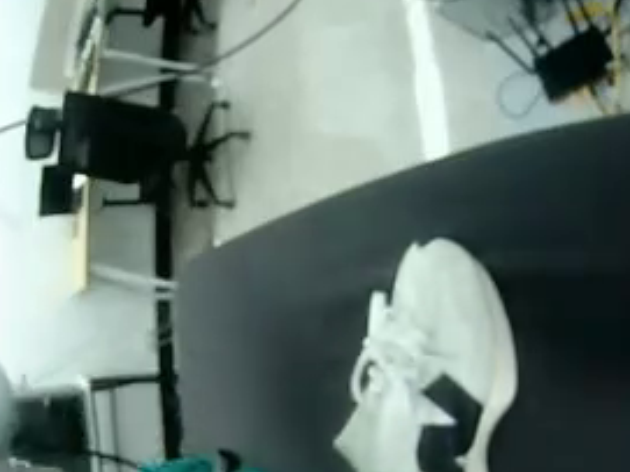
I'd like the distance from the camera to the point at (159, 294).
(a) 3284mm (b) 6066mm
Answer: (a)
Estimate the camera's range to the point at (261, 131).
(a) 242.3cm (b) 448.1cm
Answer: (a)
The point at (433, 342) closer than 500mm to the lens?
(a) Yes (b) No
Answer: (a)
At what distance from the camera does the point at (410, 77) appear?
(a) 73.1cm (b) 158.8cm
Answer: (b)
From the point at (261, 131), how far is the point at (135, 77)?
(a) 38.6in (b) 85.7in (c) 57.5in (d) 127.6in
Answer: (c)
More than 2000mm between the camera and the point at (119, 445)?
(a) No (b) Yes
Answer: (b)
